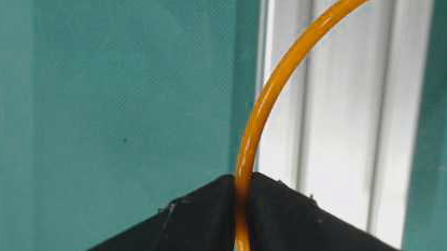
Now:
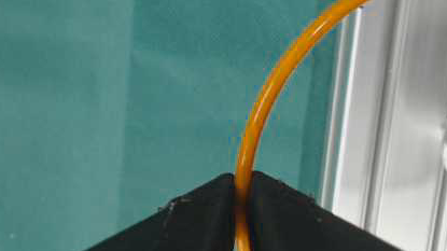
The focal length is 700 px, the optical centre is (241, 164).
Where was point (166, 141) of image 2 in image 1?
out of view
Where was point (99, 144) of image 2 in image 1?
out of view
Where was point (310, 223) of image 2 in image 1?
on the gripper
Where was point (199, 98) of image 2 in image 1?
out of view
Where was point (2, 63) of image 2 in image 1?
out of view
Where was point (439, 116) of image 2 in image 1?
out of view
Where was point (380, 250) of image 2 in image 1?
on the gripper
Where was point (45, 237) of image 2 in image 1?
out of view
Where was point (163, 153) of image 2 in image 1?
out of view
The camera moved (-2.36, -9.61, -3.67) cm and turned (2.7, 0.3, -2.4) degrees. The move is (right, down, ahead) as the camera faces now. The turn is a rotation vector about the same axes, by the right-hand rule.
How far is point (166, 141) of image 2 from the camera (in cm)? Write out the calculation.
In image 1: out of view, so can't triangulate
Depth ≈ 30.0 cm
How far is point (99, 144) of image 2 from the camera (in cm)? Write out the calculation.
In image 1: out of view, so can't triangulate
Depth ≈ 29.8 cm
